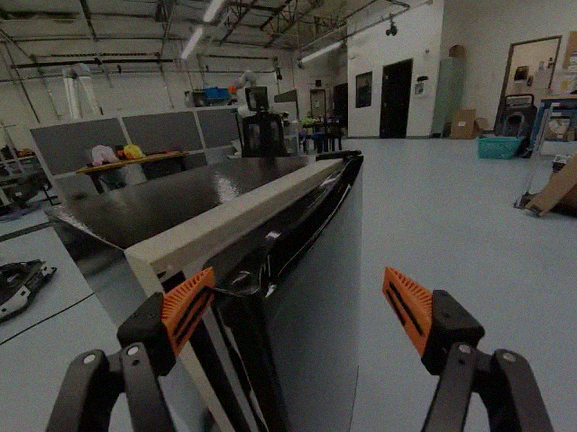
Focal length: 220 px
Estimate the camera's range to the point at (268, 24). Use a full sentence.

Measured from the camera, the point at (268, 24) is 6.75 metres away.

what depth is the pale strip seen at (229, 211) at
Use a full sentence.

In this image, the depth of the pale strip seen at (229, 211) is roughly 0.24 metres.

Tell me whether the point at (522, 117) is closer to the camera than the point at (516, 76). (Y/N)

Y

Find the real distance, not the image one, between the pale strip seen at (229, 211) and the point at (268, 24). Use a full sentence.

The estimated distance from the point at (268, 24) to the pale strip seen at (229, 211) is 9.15 metres.

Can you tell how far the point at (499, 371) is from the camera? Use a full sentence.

The camera sees the point at (499, 371) at a depth of 0.10 metres.

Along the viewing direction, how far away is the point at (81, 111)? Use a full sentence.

The distance from the camera to the point at (81, 111) comes out to 2.73 metres.

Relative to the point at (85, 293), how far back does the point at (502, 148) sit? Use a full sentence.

The difference in camera distance, the point at (502, 148) minus the point at (85, 293), is 1.84 metres.

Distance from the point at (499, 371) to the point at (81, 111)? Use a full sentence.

The distance separating the point at (81, 111) and the point at (499, 371) is roughly 4.24 metres.

